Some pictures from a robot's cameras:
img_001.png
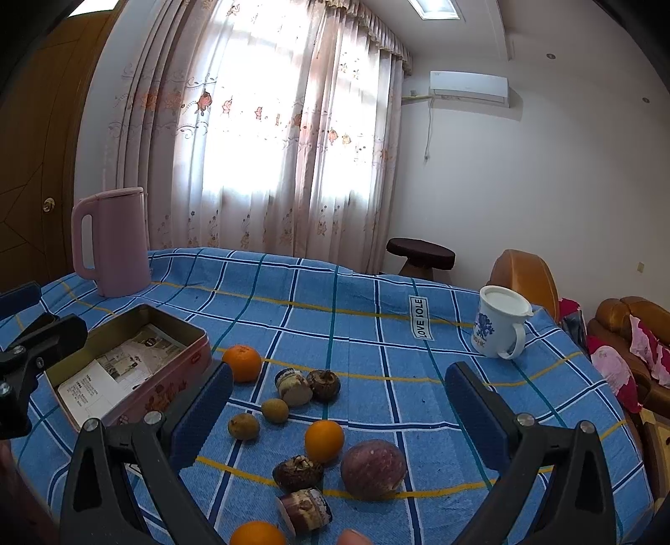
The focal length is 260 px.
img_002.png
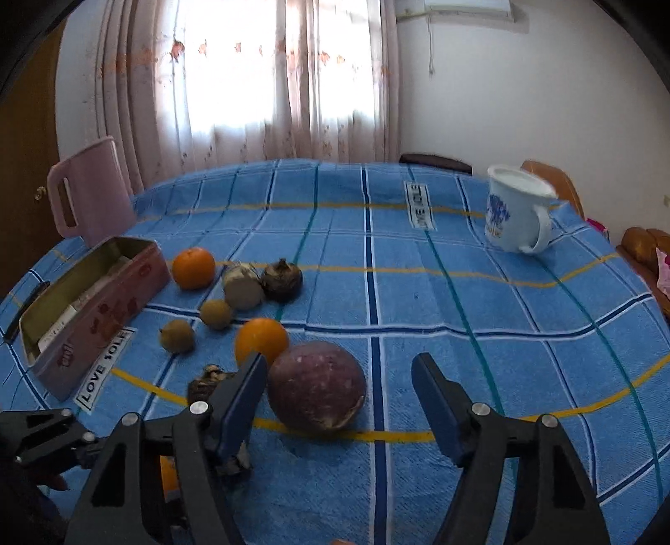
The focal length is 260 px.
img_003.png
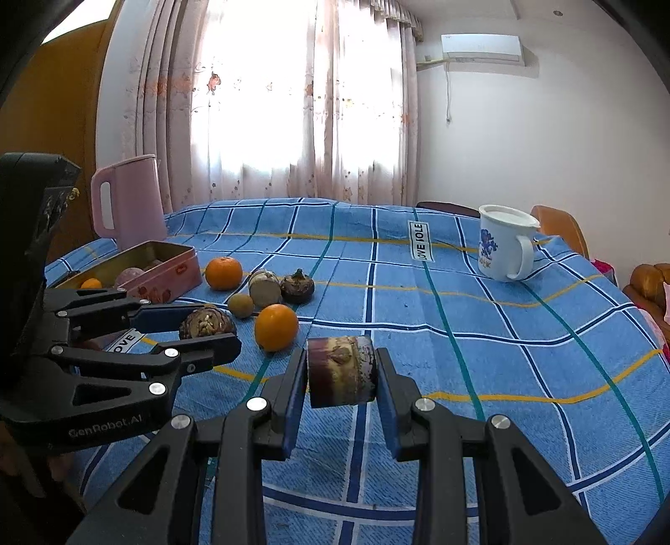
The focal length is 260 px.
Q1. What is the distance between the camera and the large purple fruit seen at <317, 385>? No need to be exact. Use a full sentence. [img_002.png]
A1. From where the picture was taken, the large purple fruit seen at <317, 385> is about 0.11 m away.

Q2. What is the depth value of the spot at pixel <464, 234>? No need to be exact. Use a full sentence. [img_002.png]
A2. The distance from the camera to the spot at pixel <464, 234> is 0.32 m.

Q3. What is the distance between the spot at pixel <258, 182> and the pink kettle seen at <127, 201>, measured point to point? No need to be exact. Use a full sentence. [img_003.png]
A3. Measured in 3D, the distance from the spot at pixel <258, 182> to the pink kettle seen at <127, 201> is 0.97 m.

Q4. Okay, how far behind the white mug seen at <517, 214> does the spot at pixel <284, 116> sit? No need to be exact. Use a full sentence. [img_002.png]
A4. Relative to the camera, the spot at pixel <284, 116> is deeper than the white mug seen at <517, 214> by 0.93 m.

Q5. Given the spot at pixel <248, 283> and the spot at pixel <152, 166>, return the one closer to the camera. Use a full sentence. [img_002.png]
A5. Weighing the spot at pixel <248, 283> against the spot at pixel <152, 166> for camera distance, the nearer is the spot at pixel <248, 283>.

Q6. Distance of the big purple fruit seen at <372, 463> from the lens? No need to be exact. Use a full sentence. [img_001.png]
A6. The depth of the big purple fruit seen at <372, 463> is 0.15 m.

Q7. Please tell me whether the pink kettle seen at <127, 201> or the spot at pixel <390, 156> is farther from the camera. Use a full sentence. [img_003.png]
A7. Depth comparison of the pink kettle seen at <127, 201> and the spot at pixel <390, 156>: the farther is the spot at pixel <390, 156>.

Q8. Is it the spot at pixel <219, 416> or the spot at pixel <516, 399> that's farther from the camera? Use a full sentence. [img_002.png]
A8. From the camera's viewpoint, the farther of the spot at pixel <219, 416> and the spot at pixel <516, 399> is the spot at pixel <516, 399>.

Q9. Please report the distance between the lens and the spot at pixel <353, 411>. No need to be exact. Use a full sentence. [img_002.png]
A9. The distance from the camera to the spot at pixel <353, 411> is 0.11 m.

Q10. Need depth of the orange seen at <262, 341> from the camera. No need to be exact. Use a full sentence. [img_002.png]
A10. Looking through the camera, the orange seen at <262, 341> is about 0.15 m away.

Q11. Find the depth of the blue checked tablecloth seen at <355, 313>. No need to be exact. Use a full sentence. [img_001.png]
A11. The scene depth at the blue checked tablecloth seen at <355, 313> is 0.45 m.

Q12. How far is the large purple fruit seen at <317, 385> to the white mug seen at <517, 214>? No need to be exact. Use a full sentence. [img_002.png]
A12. Between the large purple fruit seen at <317, 385> and the white mug seen at <517, 214>, the distance is 0.30 m.

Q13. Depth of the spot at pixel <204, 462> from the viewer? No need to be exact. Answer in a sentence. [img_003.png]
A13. The distance between the camera and the spot at pixel <204, 462> comes out to 0.06 m.

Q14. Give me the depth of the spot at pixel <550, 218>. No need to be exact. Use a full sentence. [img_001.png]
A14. The spot at pixel <550, 218> is at a depth of 1.67 m.

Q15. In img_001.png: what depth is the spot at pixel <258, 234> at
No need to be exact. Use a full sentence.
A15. Looking through the camera, the spot at pixel <258, 234> is about 1.40 m away.

